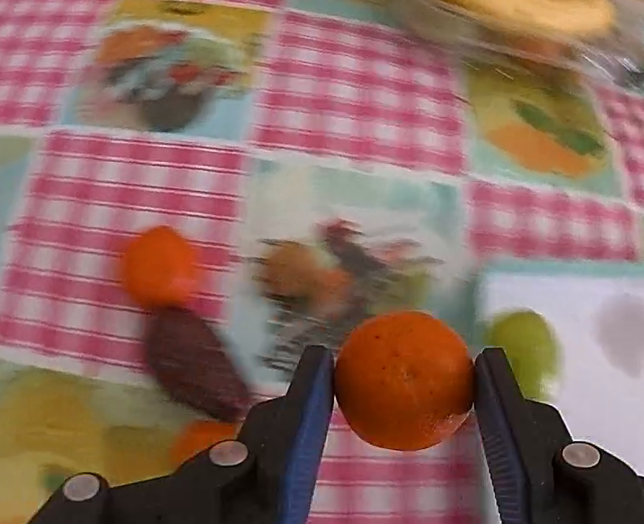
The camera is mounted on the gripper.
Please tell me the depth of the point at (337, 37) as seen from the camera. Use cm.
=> The depth of the point at (337, 37) is 30.9 cm.
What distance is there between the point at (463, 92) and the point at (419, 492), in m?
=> A string stretched from the point at (463, 92) to the point at (419, 492) would measure 0.242 m.
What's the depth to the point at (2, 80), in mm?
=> Along the camera's viewing axis, the point at (2, 80) is 260 mm out.
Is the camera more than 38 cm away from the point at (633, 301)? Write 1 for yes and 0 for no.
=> 0
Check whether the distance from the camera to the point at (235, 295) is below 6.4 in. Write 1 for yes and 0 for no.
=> 0
